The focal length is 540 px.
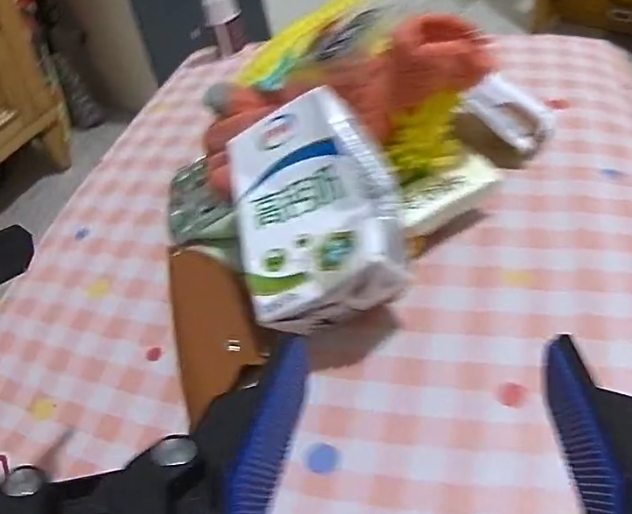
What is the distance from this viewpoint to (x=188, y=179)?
376mm

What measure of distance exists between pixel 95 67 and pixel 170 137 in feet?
3.710

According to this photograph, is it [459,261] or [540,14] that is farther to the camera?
[540,14]

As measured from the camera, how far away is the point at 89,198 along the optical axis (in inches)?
16.32

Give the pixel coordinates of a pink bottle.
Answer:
(220, 13)

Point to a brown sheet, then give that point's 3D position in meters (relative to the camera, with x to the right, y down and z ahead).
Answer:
(210, 329), at (-0.055, 0.037, 0.274)

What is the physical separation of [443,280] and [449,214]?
38 mm

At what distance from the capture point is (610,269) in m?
0.260

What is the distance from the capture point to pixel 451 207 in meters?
0.288

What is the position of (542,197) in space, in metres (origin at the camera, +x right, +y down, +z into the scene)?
(0.137, -0.036, 0.308)

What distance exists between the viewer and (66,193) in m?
1.239

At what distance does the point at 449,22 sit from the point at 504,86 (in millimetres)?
107

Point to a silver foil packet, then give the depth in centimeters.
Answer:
(193,206), 35.1 centimeters

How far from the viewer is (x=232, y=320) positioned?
10.95 inches

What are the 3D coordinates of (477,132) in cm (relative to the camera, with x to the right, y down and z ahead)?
(11.3, -8.8, 36.2)

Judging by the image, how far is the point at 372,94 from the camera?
0.264 metres

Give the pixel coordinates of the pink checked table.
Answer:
(488, 284)

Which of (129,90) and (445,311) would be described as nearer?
(445,311)

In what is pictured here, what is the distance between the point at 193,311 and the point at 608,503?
0.822 ft

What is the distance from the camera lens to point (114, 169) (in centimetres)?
43.6

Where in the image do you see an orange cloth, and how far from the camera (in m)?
(417, 66), 0.245 m

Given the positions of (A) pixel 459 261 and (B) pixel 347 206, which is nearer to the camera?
(B) pixel 347 206
